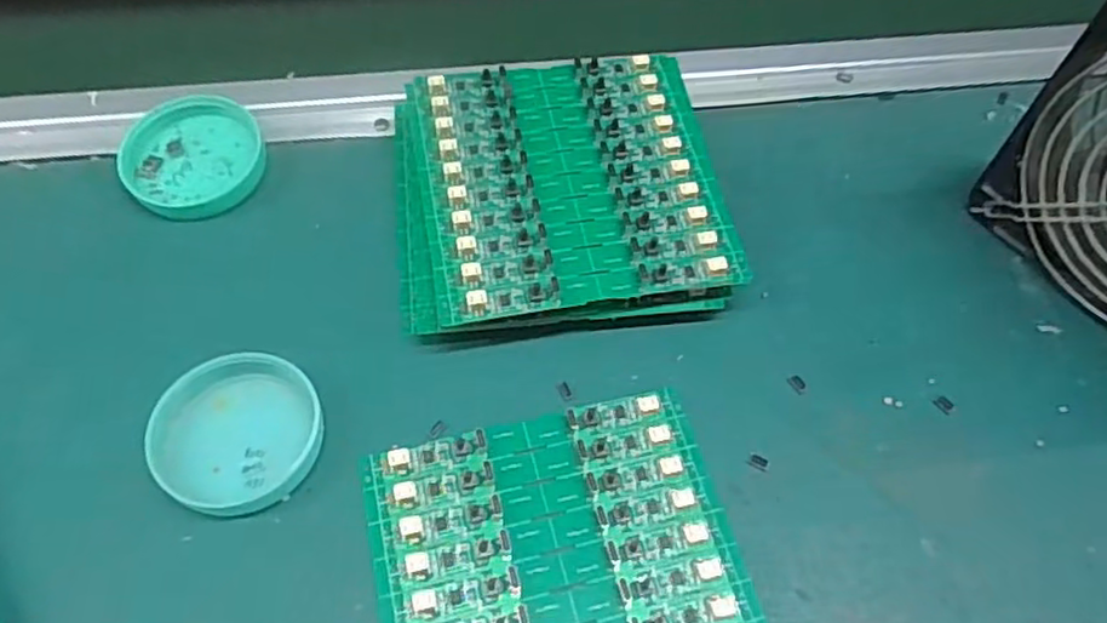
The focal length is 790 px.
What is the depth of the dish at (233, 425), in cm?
31.4
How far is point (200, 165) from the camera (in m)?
0.381
